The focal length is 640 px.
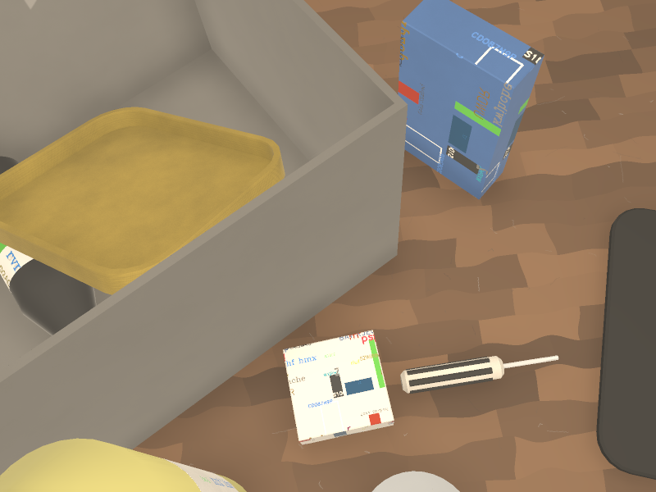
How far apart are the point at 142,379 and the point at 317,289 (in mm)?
148

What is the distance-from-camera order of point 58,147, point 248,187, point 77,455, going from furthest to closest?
point 58,147 > point 248,187 > point 77,455

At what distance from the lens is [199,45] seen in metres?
0.644

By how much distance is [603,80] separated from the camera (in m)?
0.612

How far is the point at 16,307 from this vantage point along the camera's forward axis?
0.560m

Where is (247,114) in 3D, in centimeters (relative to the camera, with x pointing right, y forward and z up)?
(-7.9, 62.3, 12.8)

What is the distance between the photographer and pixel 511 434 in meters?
0.492

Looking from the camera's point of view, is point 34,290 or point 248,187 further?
point 34,290

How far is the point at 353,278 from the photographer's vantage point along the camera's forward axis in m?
0.531

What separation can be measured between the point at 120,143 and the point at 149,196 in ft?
0.339

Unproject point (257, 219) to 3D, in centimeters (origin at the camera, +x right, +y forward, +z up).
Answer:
(-3.8, 34.8, 1.4)

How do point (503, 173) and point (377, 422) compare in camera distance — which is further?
point (503, 173)

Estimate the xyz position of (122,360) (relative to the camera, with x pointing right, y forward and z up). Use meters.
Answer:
(-0.120, 0.375, -0.067)

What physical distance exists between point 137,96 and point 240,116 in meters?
0.110

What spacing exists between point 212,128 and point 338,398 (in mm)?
245

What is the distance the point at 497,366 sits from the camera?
1.624ft

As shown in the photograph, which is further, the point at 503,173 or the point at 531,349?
the point at 503,173

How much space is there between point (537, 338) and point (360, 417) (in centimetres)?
16.1

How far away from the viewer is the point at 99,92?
609 millimetres

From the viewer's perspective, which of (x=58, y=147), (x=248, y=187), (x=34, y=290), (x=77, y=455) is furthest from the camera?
(x=58, y=147)

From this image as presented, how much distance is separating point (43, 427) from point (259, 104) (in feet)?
1.196

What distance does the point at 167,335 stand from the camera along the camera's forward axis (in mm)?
388

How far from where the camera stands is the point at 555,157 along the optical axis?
58.3cm
